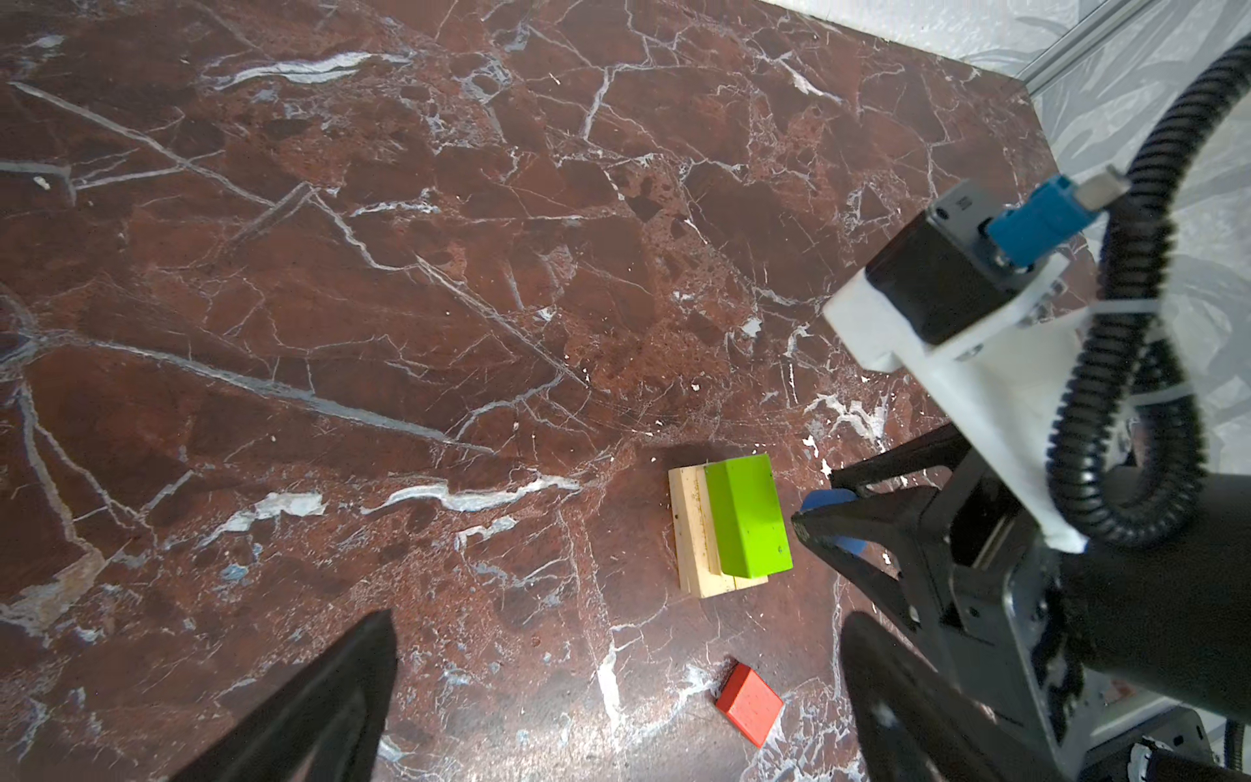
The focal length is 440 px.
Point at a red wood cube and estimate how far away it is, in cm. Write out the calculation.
Location: (749, 702)
Edge pixels: (732, 723), (768, 687)
Size in pixels = sqrt((768 - 732)**2 + (723 - 687)**2) = 51 px
Actual size ~ 3.1 cm
Depth = focal length * actual size / size in pixels = 440 * 3.1 / 51 = 26.7 cm
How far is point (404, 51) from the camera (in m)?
0.334
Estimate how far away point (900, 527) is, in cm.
14.5
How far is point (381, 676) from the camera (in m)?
0.089
